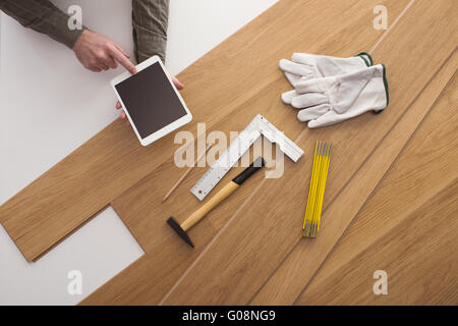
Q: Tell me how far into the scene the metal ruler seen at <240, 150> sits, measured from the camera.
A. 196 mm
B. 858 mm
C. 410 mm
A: B
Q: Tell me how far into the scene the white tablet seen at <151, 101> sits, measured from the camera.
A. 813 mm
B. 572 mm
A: A
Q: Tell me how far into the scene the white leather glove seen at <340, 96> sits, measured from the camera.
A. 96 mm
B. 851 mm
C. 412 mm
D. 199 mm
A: B
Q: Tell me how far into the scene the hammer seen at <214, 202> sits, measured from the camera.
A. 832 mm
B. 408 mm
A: A
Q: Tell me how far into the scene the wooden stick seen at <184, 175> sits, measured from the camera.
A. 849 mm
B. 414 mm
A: A
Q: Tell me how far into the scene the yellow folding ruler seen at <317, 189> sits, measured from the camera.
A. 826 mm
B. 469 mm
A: A
